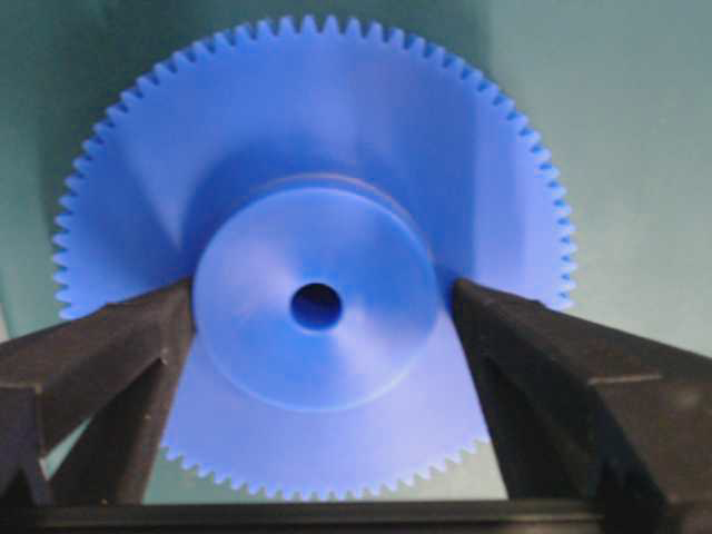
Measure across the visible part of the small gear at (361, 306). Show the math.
True size ≈ 12.3 cm
Opposite edges: (172, 55), (469, 449)
Size in pixels = √((469 - 172)² + (449 - 55)²) = 493 px
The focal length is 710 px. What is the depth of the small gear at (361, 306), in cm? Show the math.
Depth = focal length · true size / size in pixels = 710 · 12.3 / 493 = 17.7 cm
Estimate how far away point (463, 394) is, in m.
0.182
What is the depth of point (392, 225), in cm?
15.7
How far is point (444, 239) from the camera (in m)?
0.168
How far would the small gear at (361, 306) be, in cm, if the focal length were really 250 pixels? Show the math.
Depth = focal length · true size / size in pixels = 250 · 12.3 / 493 = 6.2 cm
